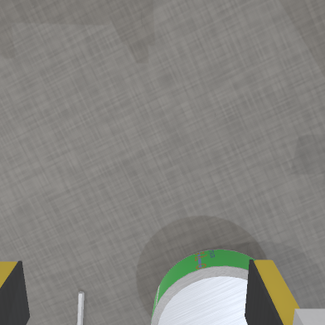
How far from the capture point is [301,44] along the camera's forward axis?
8.33 inches

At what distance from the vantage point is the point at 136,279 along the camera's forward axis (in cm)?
23.5

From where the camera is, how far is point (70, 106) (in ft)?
0.734

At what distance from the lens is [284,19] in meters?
0.210

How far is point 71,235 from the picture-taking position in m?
0.234

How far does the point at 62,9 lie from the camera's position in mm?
217

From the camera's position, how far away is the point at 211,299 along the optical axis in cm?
19.7
